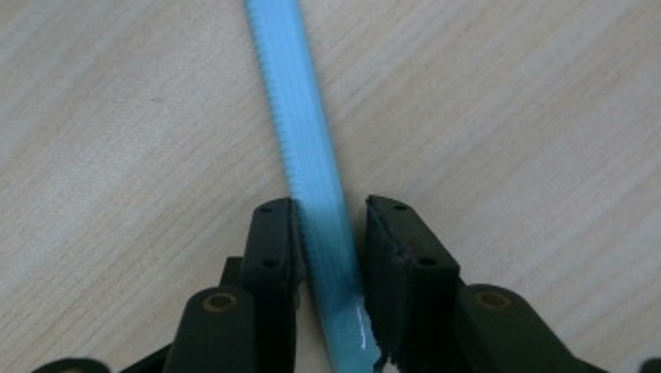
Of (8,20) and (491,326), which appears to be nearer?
(491,326)

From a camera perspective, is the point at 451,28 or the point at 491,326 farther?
the point at 451,28

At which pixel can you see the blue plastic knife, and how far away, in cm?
(292,122), 10.5 cm

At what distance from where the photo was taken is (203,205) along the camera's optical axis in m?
0.108

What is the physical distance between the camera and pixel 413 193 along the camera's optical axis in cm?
11.2

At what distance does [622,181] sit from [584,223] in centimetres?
1.4

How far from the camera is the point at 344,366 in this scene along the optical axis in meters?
0.109

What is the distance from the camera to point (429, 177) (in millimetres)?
112

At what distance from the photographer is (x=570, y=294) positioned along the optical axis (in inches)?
4.63

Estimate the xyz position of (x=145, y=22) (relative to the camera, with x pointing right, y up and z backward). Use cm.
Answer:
(-4.6, 4.0, -10.4)

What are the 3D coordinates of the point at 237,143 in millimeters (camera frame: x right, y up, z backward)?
(-24, 11, -108)

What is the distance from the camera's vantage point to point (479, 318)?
0.209ft

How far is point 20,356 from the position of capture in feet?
0.348

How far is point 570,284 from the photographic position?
0.117 m

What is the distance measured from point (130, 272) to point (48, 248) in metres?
0.022

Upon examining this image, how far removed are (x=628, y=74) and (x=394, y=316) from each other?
0.090 metres
